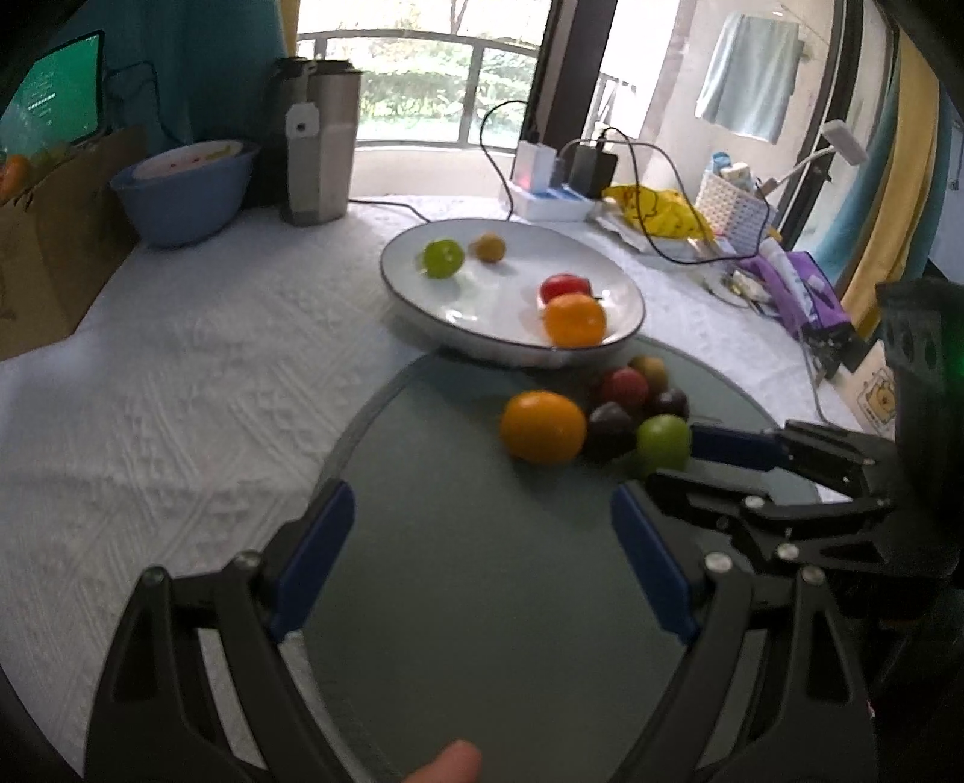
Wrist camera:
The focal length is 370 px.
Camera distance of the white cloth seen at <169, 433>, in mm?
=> 136
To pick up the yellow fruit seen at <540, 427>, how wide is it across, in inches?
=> 1.5
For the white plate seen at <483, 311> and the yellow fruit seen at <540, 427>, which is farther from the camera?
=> white plate
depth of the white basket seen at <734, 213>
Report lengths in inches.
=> 14.6
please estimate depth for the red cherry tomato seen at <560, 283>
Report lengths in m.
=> 0.222
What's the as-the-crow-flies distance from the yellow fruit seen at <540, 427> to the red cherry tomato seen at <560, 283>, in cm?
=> 11.3
